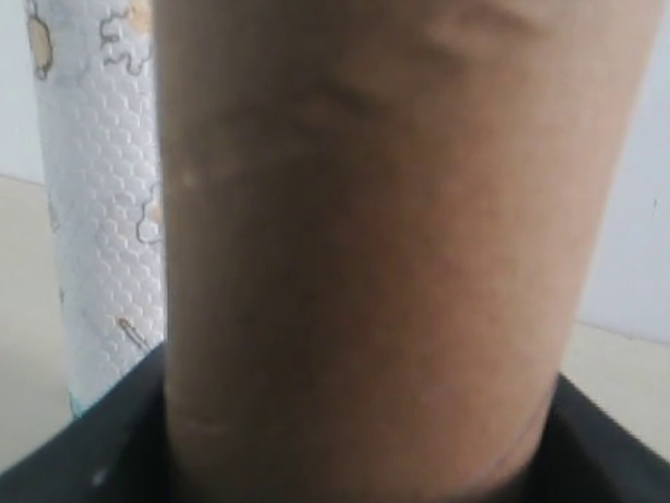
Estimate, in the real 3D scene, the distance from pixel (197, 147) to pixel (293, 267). 1.4 centimeters.
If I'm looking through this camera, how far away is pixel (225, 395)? 7.7 centimeters.
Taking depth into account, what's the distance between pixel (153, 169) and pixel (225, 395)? 16.9 centimeters.
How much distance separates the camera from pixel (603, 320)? 50.4 centimeters.
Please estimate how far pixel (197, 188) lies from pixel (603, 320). 48.4 centimeters.
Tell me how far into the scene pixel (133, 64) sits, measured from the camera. 21.4 centimeters.
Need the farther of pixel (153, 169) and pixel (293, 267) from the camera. Pixel (153, 169).
